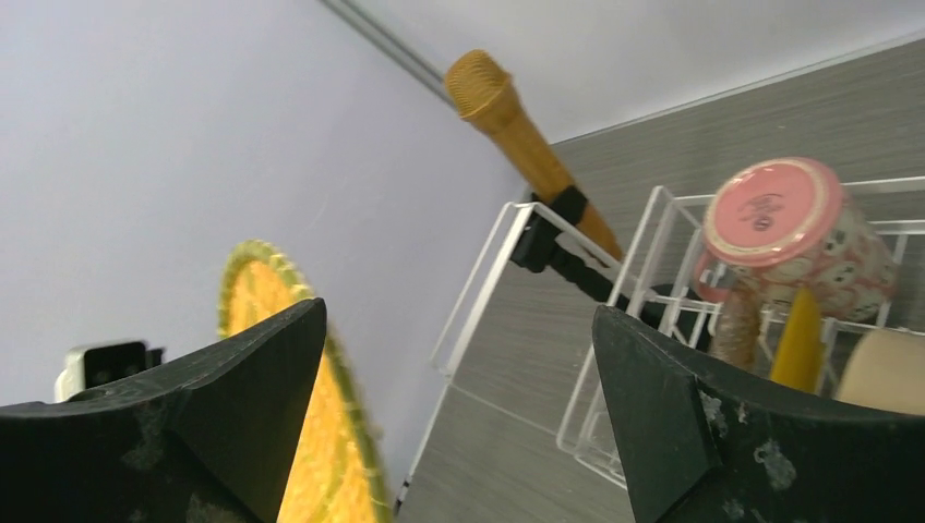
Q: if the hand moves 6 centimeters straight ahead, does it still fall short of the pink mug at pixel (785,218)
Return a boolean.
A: true
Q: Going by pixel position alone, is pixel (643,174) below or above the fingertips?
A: above
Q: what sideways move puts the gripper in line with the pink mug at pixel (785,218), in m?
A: right by 0.212 meters
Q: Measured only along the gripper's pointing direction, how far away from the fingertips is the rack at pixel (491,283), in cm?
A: 13.6 centimeters
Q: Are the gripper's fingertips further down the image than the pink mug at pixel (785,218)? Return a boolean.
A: true
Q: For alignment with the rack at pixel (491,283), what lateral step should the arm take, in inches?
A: right by 0.9 inches
